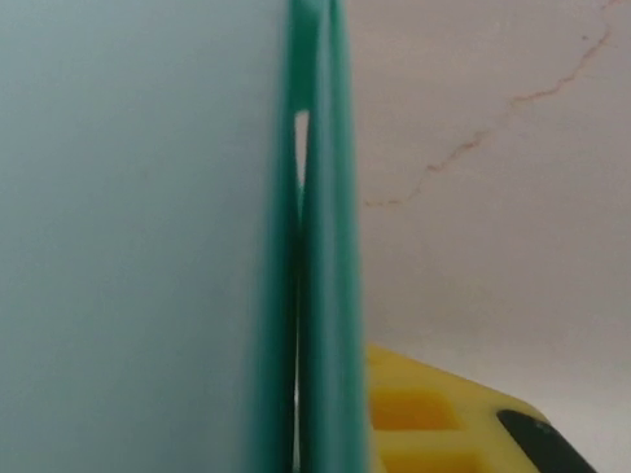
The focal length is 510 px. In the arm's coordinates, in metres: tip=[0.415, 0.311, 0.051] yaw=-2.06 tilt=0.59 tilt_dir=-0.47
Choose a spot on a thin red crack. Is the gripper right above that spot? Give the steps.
Thin red crack: pixel (517, 101)
Where the gripper would land: (285, 323)
Offset right in the image ≈ 0.061 m
Offset up in the image ≈ 0.056 m
Image right, in the arm's axes = (cos(yaw), sin(yaw)) = (cos(-2.06), sin(-2.06)) = (-0.470, -0.883)
Image up, in the arm's axes = (-sin(yaw), cos(yaw)) = (0.883, -0.470)
Move = offset right · image right + offset up · image up = 0.061 · (-0.470, -0.883) + 0.056 · (0.883, -0.470) = (0.021, -0.080) m
Goal = tip + move = (0.415, 0.311) + (0.021, -0.080) = (0.436, 0.231) m
Distance to move = √(0.021² + (-0.080)²) = 0.083 m
Lined up (within 0.02 m)? 0.083 ≥ 0.02, so no
